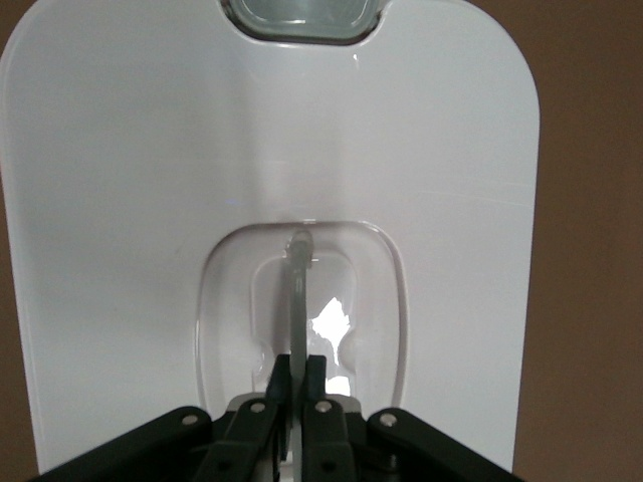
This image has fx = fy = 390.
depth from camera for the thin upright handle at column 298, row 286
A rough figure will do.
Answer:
Roughly 6 inches.
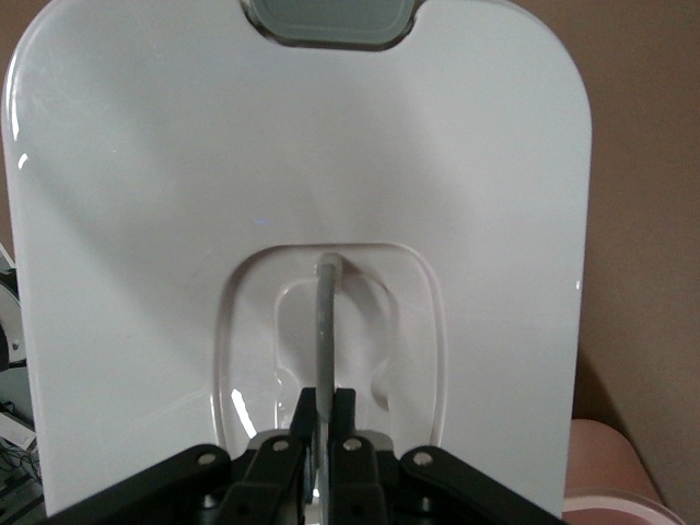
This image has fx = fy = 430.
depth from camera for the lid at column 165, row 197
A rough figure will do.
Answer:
Roughly 6 inches.
